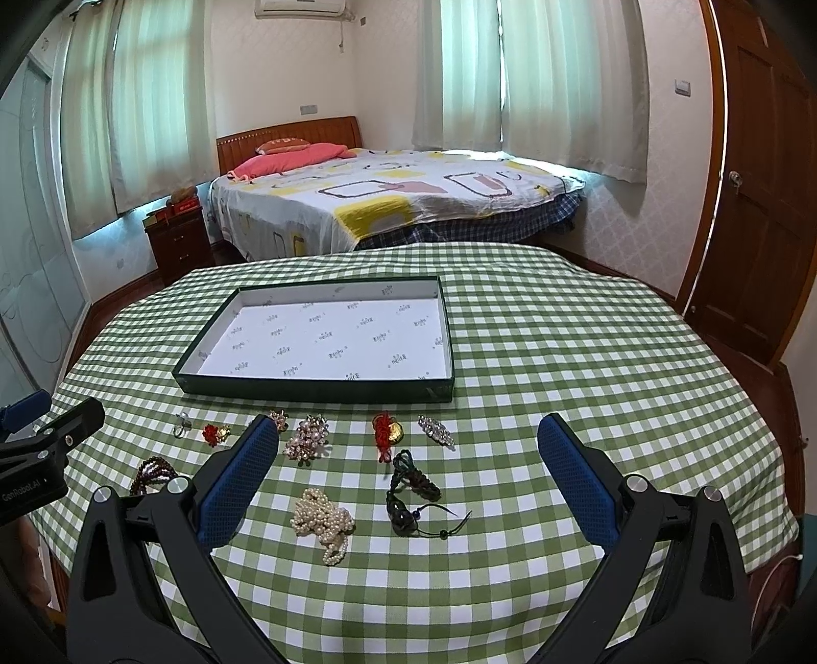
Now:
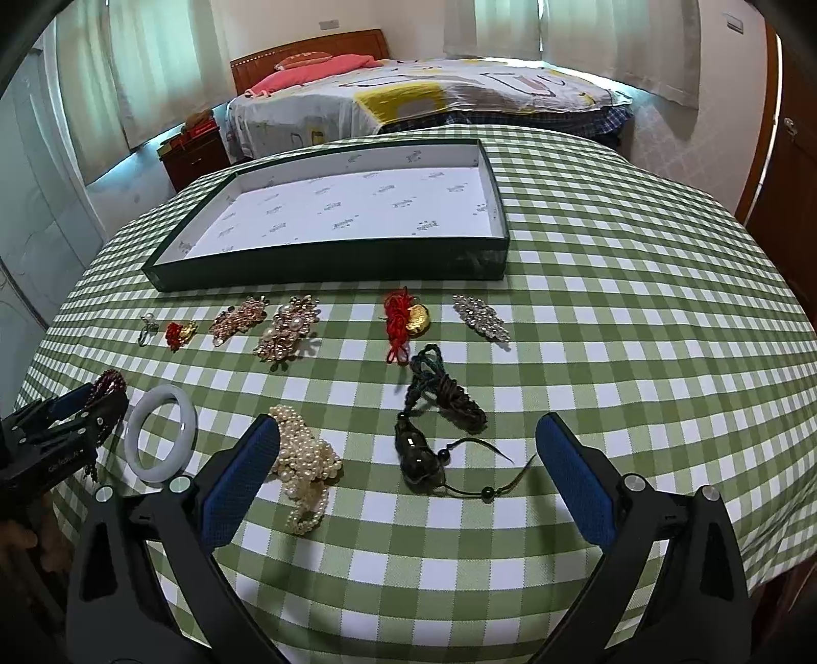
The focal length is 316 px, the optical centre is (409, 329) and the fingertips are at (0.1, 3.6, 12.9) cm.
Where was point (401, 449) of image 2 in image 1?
[390, 511]
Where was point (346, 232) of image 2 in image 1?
[339, 362]
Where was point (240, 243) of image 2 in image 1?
[253, 361]
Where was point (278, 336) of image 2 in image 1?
[303, 443]
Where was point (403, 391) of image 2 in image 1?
[389, 478]
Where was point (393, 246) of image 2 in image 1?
[376, 384]
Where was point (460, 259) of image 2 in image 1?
[422, 391]
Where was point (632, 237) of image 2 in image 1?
[556, 352]
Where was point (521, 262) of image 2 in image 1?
[464, 387]
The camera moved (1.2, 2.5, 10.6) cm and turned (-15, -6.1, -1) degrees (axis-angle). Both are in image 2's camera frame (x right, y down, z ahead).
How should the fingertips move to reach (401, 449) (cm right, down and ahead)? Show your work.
Match in image 1: (390, 511)
Lens distortion: too large to triangulate
Estimated depth: about 13.3 cm
Right of the camera: about -0.4 cm
Down from the camera: about 5.3 cm
Offset = (right, down, depth) - fingertips = (-0.4, 5.3, 13.3) - (0.1, 3.6, 12.9) = (-0.5, 1.7, 0.4) cm
If I closed now, would that point be between the fingertips? maybe
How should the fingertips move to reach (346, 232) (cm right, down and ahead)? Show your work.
Match in image 1: (339, 362)
Lens distortion: too large to triangulate
Estimated depth: about 25.9 cm
Right of the camera: about -5.3 cm
Down from the camera: about -8.4 cm
Offset = (right, down, depth) - fingertips = (-5.3, -8.4, 25.9) - (0.1, 3.6, 12.9) = (-5.4, -12.0, 13.0) cm
If I closed now, would that point be between the fingertips? no
